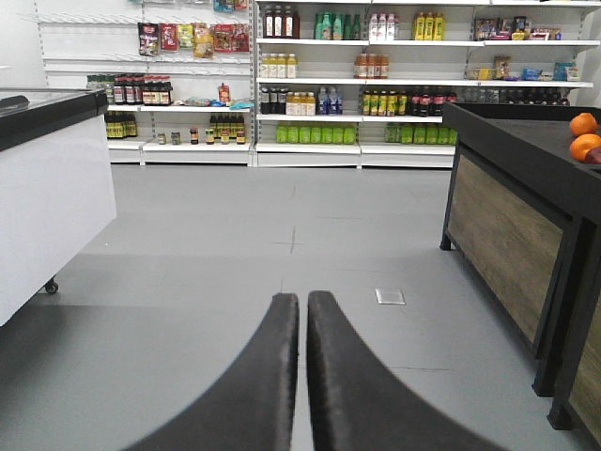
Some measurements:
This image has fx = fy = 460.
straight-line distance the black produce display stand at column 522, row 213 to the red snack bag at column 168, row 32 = 332.3 centimeters
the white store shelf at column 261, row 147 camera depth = 393.0 centimeters
